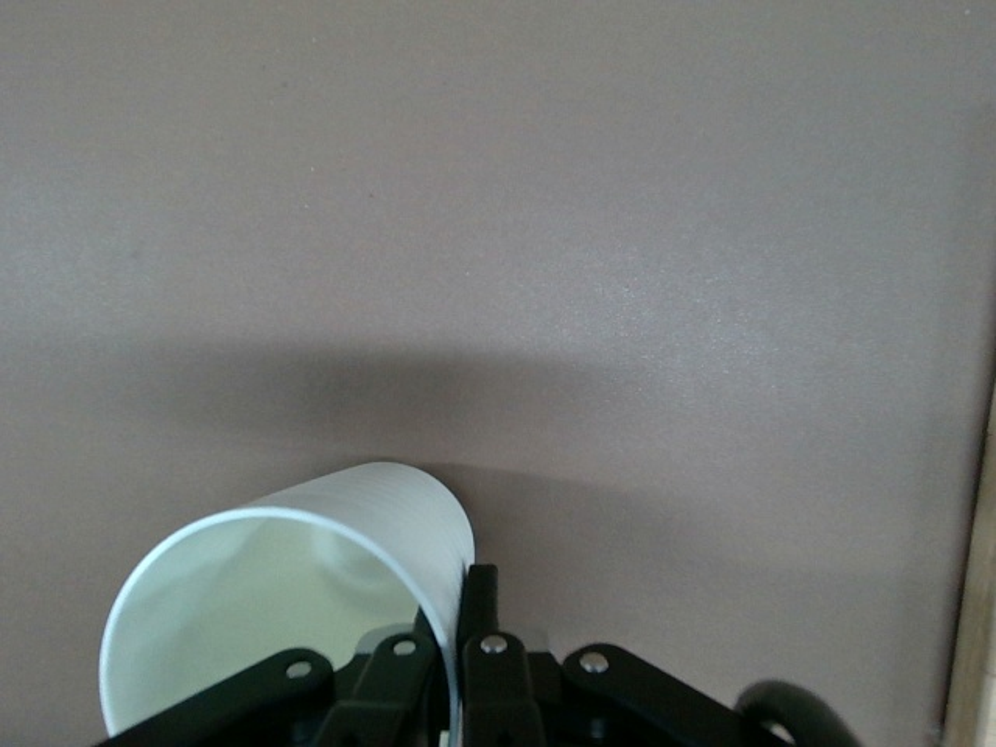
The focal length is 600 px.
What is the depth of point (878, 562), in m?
0.20
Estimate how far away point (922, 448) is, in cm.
19.6
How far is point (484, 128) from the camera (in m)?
0.20
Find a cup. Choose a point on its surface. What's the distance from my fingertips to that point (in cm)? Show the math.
Where the fingertips would meet: at (461, 595), depth: about 16.4 cm
Cup: at (333, 559), depth: about 19.9 cm
Forward = object depth - fingertip depth = 19.9 - 16.4 = 3.5 cm
Right of the fingertips: about -4.5 cm
Down from the fingertips: about 0.1 cm
Distance = sqrt(forward^2 + right^2 + down^2) = sqrt(3.5^2 + (-4.5)^2 + 0.1^2) = 5.7 cm
